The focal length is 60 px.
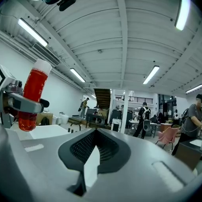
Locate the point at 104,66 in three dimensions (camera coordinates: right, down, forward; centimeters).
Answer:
(14.3, -138.7, 216.4)

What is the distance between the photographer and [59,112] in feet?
10.285

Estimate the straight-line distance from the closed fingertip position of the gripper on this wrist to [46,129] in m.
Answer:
1.420

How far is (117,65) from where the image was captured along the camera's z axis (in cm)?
201.0

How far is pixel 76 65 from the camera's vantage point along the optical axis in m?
2.250

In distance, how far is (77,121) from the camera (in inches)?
142.19

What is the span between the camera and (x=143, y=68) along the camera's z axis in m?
1.835

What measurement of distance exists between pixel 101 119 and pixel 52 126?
3.026 meters

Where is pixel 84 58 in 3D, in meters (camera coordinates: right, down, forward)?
(-0.605, -1.545, 1.818)

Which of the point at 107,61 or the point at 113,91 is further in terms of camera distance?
the point at 113,91

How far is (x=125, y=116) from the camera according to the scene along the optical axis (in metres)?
3.225

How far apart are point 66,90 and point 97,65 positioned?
2579 mm

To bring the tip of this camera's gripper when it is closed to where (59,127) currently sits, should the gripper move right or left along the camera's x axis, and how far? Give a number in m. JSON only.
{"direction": "left", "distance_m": 0.964}

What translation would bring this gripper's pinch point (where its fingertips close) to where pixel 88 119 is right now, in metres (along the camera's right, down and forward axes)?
(-0.771, 1.119, 3.542)

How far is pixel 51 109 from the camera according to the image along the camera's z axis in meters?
2.596

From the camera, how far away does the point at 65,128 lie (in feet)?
7.988

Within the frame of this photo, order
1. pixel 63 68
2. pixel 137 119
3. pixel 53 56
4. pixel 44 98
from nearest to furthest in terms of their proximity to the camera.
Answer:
pixel 53 56 → pixel 44 98 → pixel 63 68 → pixel 137 119

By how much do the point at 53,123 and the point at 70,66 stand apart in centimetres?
278.5

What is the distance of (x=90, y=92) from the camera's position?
202.32 inches

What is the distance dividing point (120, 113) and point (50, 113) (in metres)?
3.654

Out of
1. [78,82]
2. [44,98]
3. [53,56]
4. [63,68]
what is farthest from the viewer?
[78,82]

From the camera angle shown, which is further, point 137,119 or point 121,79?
point 137,119

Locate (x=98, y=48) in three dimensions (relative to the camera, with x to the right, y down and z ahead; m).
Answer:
(-0.047, -1.521, 1.399)

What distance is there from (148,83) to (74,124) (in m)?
4.792

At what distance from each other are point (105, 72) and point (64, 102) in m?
3.043

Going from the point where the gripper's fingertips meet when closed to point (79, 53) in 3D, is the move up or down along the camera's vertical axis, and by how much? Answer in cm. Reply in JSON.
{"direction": "up", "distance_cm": 164.4}

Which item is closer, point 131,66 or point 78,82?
point 131,66
